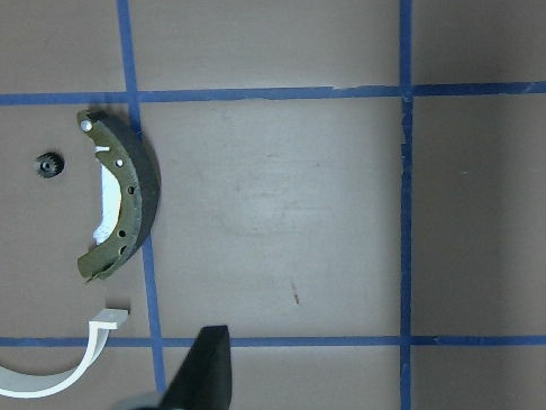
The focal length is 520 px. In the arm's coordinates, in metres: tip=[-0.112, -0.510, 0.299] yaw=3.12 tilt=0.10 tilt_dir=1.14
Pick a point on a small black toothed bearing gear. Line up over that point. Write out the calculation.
Small black toothed bearing gear: at (48, 164)
Spot straight below the gripper: (374, 144)
Offset right in the picture ≈ -0.290 m
Offset up in the picture ≈ -0.017 m
Picture right, in the arm's axes = (cos(yaw), sin(yaw)) = (cos(3.12), sin(3.12)) = (-1.000, 0.022)
Picture up, in the arm's axes = (-sin(yaw), cos(yaw)) = (-0.022, -1.000)
Move = offset right × picture right + offset up × picture up = -0.290 × (-1.000, 0.022) + (-0.017) × (-0.022, -1.000) = (0.290, 0.011) m
New position = tip + move = (-0.112, -0.510) + (0.290, 0.011) = (0.178, -0.499) m
Length of the move = √(0.290² + 0.011²) = 0.290 m
Lined up to begin with (within 0.02 m)? 0.290 ≥ 0.02, so no
